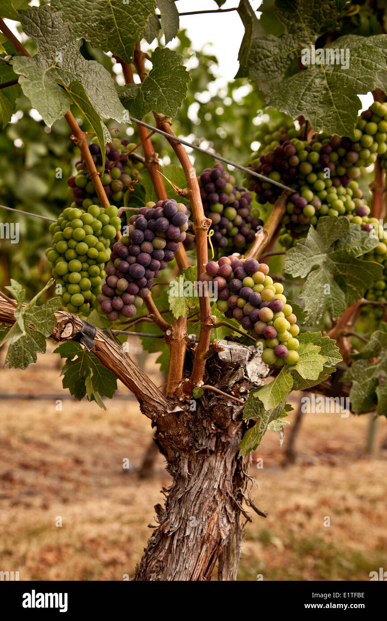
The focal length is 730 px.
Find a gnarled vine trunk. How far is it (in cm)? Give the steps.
Position in the image: (205, 480)
Endpoints: (182, 579), (235, 344)
Span in pixels = sqrt((235 - 182)^2 + (579 - 344)^2) = 241 px
True span: about 23.6 cm
Distance = focal length * true span / span in pixels = 730 * 23.6 / 241 = 71.5 cm
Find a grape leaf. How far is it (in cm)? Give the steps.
Position in the image: (61, 70)
Endpoints: (20, 12), (119, 121)
Span in pixels = sqrt((119 - 20)^2 + (121 - 12)^2) = 147 px
True span: about 12.1 cm
Distance = focal length * true span / span in pixels = 730 * 12.1 / 147 = 60.1 cm
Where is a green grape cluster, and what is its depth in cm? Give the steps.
Position in the image: (82, 253)
Endpoints: (71, 312), (90, 205)
Span in pixels = sqrt((90 - 71)^2 + (312 - 205)^2) = 109 px
True span: about 9.8 cm
Distance = focal length * true span / span in pixels = 730 * 9.8 / 109 = 65.6 cm
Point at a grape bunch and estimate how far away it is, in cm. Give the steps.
Position in the image: (141, 257)
Endpoints: (107, 316), (174, 200)
Span in pixels = sqrt((174 - 107)^2 + (316 - 200)^2) = 134 px
True span: about 11.9 cm
Distance = focal length * true span / span in pixels = 730 * 11.9 / 134 = 64.8 cm
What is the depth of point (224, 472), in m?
0.729
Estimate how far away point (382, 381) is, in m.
0.870
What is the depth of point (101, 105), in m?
0.608
